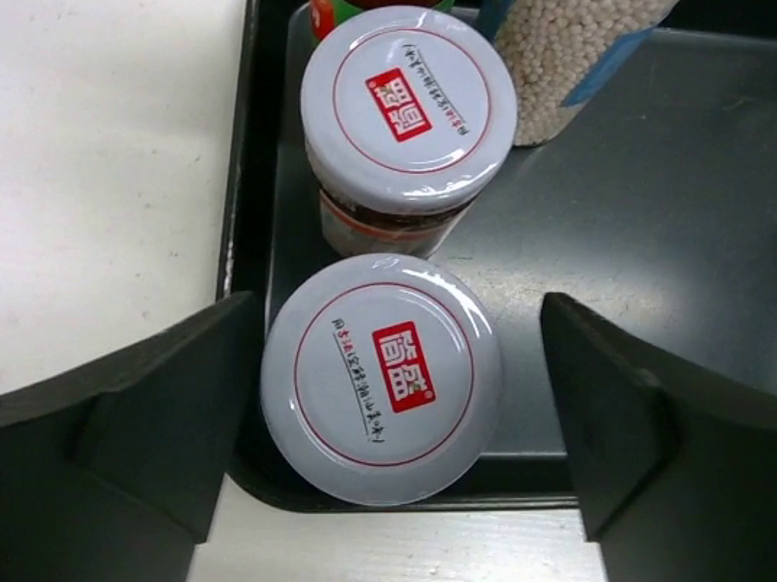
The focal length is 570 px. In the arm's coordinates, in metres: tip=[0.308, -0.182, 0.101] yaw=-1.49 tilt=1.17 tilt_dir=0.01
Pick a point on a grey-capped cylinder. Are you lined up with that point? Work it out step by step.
Grey-capped cylinder: pixel (601, 6)
Going straight down, the gripper lands at: (398, 306)
Error right in the image ≈ 0.057 m
Error up in the image ≈ 0.088 m
Image right, in the arm's axes = (cos(yaw), sin(yaw)) = (cos(-1.49), sin(-1.49)) = (0.081, -0.997)
Image up, in the arm's axes = (-sin(yaw), cos(yaw)) = (0.997, 0.081)
Move = error right · image right + error up · image up = 0.057 · (0.081, -0.997) + 0.088 · (0.997, 0.081) = (0.092, -0.050) m
New position = tip + move = (0.308, -0.182) + (0.092, -0.050) = (0.400, -0.232) m
Distance to move = √(0.092² + (-0.050)²) = 0.105 m
Lined up (within 0.02 m)? 0.105 ≥ 0.02, so no
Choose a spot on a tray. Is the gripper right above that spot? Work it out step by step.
Tray: pixel (716, 193)
Going straight down, the gripper lands at: (398, 306)
Error right in the image ≈ 0.167 m
Error up in the image ≈ 0.074 m
Image right, in the arm's axes = (cos(yaw), sin(yaw)) = (cos(-1.49), sin(-1.49)) = (0.081, -0.997)
Image up, in the arm's axes = (-sin(yaw), cos(yaw)) = (0.997, 0.081)
Move = error right · image right + error up · image up = 0.167 · (0.081, -0.997) + 0.074 · (0.997, 0.081) = (0.087, -0.161) m
New position = tip + move = (0.308, -0.182) + (0.087, -0.161) = (0.395, -0.343) m
Distance to move = √(0.087² + (-0.161)²) = 0.183 m
Lined up (within 0.02 m)? 0.183 ≥ 0.02, so no
